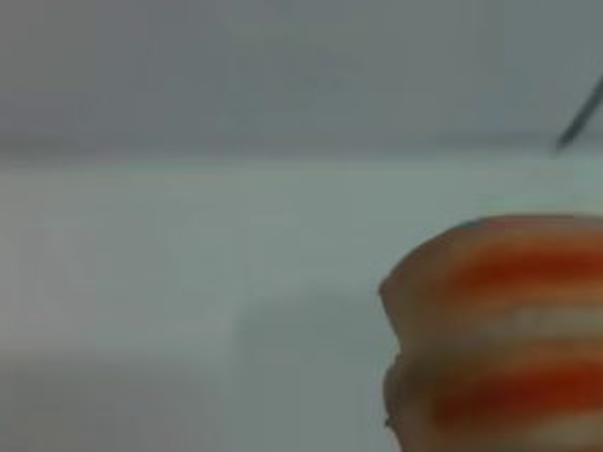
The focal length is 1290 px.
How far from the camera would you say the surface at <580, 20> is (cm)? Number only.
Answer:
37.2
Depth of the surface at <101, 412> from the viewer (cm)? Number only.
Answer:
36.0
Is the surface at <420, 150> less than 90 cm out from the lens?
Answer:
yes
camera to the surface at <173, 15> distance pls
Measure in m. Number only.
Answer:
0.347
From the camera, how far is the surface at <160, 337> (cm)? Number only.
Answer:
37.3
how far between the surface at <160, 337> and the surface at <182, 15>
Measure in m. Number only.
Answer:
0.092
